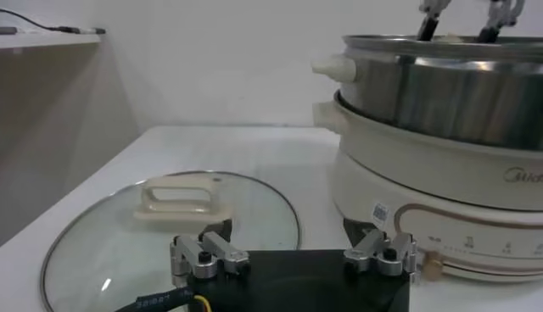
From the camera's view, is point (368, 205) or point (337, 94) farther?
point (337, 94)

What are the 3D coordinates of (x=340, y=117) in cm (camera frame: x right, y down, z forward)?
(7.8, -4.8, 32.5)

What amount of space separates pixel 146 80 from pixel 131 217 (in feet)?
1.379

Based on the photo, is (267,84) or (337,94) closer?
(337,94)

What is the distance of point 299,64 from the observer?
2.114ft

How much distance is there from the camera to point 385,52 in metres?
0.248

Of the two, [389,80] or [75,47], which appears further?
[75,47]

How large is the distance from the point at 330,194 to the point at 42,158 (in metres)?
0.800

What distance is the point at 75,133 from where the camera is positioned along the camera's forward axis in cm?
72.8

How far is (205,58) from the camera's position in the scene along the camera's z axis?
0.645m

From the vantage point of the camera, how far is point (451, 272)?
10.61 inches

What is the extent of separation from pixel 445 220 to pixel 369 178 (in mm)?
81

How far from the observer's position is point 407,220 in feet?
0.903

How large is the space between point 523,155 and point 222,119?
59.8cm

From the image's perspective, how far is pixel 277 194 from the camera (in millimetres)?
417

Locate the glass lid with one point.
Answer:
(128, 247)

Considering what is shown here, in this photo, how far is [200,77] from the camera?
26.14 inches

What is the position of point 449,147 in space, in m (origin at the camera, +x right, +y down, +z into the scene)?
(0.145, -0.010, 0.229)
